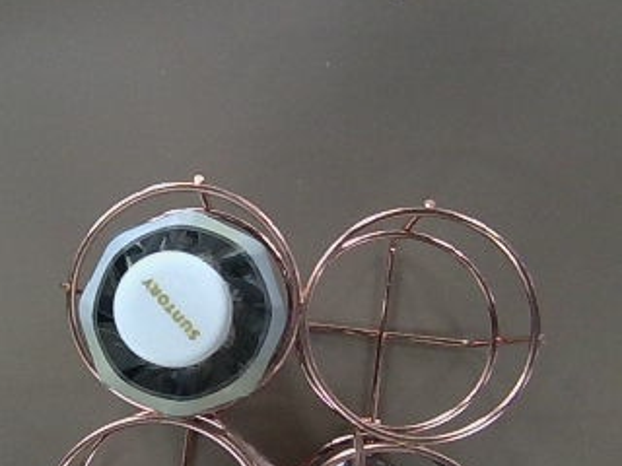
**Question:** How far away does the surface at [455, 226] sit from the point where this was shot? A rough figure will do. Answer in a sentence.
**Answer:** The camera is 46 cm from the surface at [455, 226].

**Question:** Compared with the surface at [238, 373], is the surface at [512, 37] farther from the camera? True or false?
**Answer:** true

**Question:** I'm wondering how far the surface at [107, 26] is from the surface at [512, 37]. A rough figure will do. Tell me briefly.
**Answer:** Looks like 20 cm.

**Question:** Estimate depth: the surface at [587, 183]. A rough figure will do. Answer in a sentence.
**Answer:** Its depth is about 47 cm.

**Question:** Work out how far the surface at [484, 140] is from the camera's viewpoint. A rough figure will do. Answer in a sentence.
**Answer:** That's 47 cm.

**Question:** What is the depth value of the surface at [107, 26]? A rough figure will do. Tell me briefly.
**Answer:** 47 cm from the camera.

